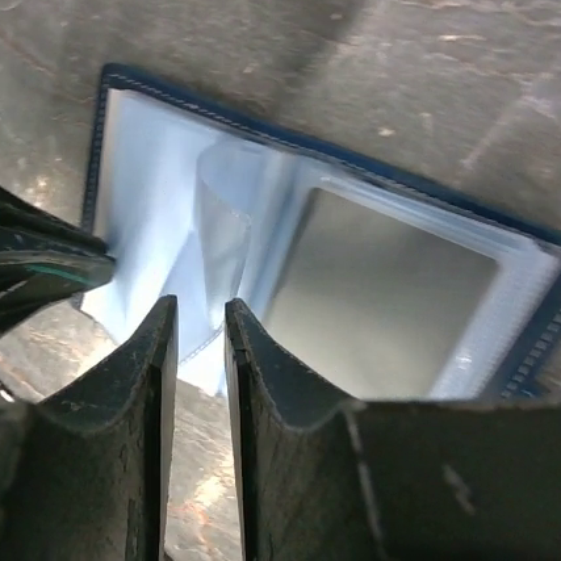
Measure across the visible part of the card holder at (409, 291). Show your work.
Real span ≈ 16.1 cm
Opposite edges: (86, 198), (538, 369)
Apparent span = √((538 - 86)² + (369 - 198)²) = 483 px
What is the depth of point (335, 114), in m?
0.15
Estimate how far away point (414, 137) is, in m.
0.14
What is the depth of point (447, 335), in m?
0.15
